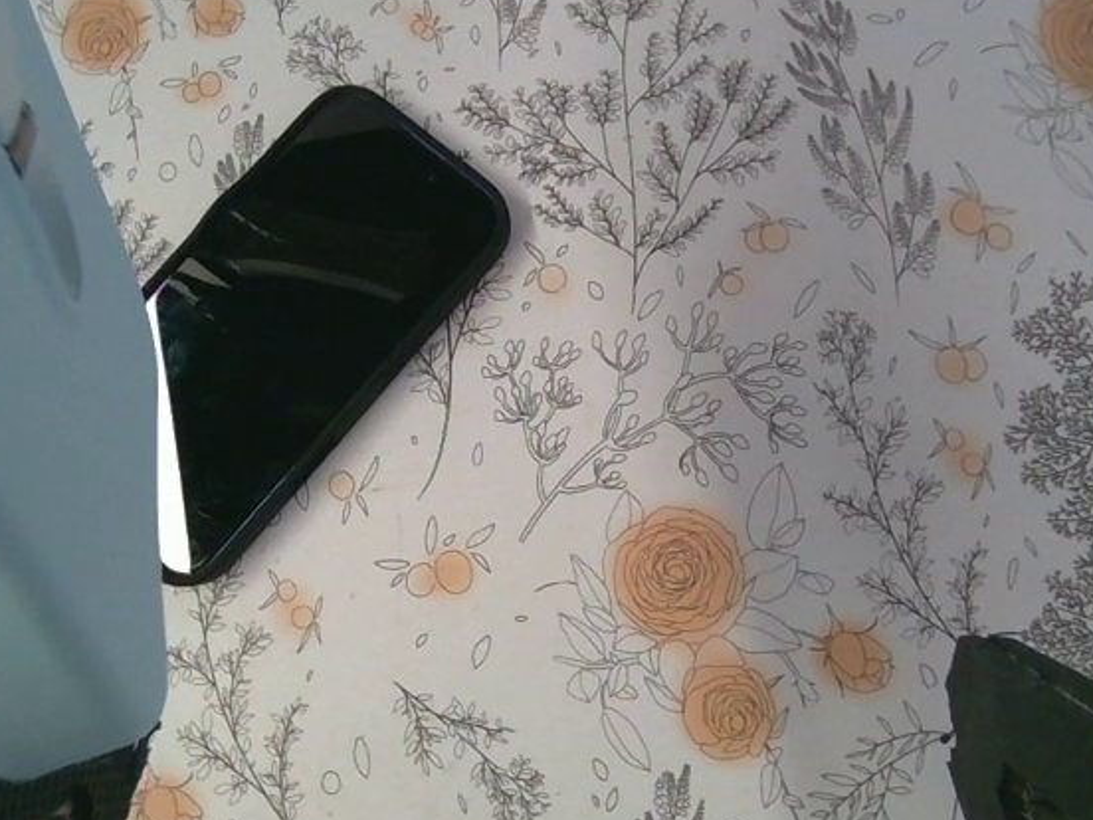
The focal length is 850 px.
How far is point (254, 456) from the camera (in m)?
0.247
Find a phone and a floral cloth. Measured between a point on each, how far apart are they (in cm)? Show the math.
Phone: pixel (329, 262), depth ≈ 25.5 cm
Floral cloth: pixel (890, 381), depth ≈ 25.5 cm
Difference in the image plane ≈ 17.2 cm
Depth difference = 25.5 - 25.5 = 0.0 cm
Total distance = √(difference in the image plane² + depth difference²) = √(17.2² + 0.0²) = 17.2 cm
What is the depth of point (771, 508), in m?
0.250
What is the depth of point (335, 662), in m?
0.248
